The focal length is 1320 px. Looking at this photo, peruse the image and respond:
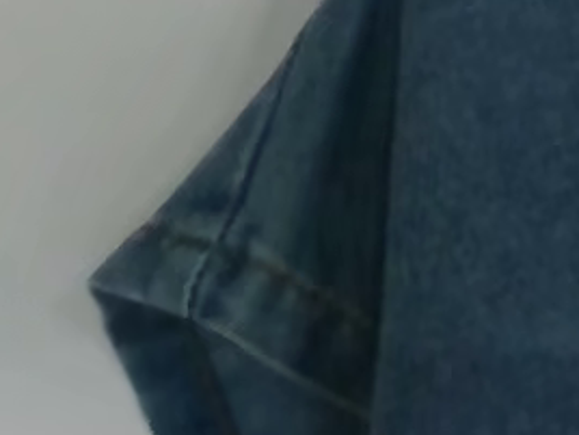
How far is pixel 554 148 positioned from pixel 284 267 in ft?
0.182

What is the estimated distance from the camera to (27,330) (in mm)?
284

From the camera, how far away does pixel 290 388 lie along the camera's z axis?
25.6cm

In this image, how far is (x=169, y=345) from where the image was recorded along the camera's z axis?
27.7 cm

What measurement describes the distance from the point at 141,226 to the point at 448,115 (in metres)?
0.079

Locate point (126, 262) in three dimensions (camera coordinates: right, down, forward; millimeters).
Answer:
(-35, 10, 281)

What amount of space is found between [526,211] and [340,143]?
0.127ft

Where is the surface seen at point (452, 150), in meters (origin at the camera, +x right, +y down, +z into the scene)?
(0.029, -0.012, 0.236)

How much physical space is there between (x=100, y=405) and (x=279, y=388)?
0.044 metres

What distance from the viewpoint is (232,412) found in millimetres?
269

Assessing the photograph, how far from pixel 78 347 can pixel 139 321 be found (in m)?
0.015

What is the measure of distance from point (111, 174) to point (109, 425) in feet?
0.183

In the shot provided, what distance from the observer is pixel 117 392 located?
27.9cm

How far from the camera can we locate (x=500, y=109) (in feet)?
0.785

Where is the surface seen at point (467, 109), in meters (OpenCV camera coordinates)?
(0.032, -0.019, 0.240)

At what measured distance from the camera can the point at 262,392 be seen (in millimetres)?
261

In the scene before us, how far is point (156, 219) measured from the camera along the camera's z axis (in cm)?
28.2

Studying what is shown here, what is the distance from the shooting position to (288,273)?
25.6 centimetres
